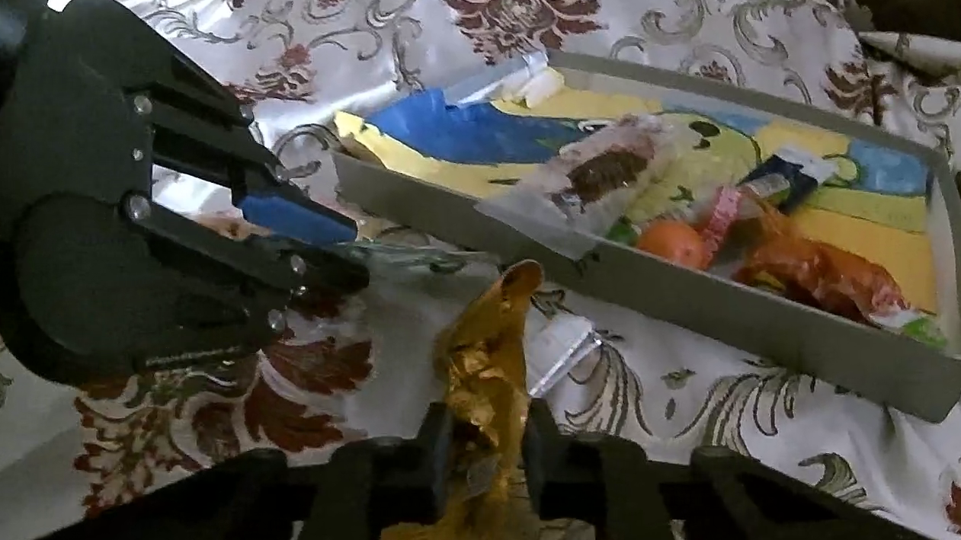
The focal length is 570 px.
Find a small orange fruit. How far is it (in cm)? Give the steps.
Location: (674, 242)
Endpoints: (645, 229), (707, 254)
Span in pixels = sqrt((707 - 645)**2 + (254 - 229)**2) = 67 px
Physical span ~ 3.0 cm
Distance = focal length * physical span / span in pixels = 570 * 3.0 / 67 = 25.5 cm
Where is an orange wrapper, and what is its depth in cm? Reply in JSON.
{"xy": [821, 276], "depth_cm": 20.5}
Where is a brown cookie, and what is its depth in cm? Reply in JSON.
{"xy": [604, 170], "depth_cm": 26.3}
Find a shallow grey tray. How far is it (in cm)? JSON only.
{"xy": [707, 319], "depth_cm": 21.9}
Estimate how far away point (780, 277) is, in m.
0.216
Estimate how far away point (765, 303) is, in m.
0.198
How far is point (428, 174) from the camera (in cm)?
35.2
